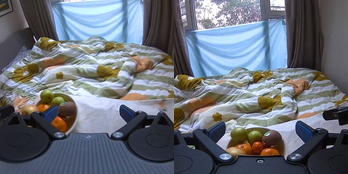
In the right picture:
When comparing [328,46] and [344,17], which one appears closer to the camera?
[344,17]

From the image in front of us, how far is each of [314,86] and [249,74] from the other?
653mm

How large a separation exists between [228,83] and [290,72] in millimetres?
688

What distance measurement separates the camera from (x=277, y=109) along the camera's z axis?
71.6 centimetres

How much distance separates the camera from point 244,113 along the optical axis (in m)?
0.770

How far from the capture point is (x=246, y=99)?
839 millimetres

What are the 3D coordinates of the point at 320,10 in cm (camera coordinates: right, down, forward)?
(70.7, -93.9, 107.3)

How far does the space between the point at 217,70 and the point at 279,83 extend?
87.9 centimetres

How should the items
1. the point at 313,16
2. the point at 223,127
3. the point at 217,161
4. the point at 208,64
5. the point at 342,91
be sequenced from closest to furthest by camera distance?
the point at 217,161 → the point at 223,127 → the point at 342,91 → the point at 313,16 → the point at 208,64

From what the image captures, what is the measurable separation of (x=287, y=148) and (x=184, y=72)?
1430 millimetres

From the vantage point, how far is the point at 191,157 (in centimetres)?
5.1

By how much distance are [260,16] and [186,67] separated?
3.596ft

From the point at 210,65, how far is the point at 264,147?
1392 mm

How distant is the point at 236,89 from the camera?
96.0 centimetres

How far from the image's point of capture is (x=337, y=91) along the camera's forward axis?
876 mm

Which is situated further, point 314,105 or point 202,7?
point 202,7

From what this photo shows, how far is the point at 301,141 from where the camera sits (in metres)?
0.360

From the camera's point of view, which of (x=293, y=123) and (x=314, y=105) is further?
(x=314, y=105)

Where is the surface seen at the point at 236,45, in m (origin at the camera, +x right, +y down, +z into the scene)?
(-0.308, -0.516, 1.396)

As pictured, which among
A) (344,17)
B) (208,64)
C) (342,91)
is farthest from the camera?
(208,64)

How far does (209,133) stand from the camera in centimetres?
9.9

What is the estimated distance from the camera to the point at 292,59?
1.474 metres

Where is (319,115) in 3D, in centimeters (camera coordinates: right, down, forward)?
(25.9, 12.3, 46.5)
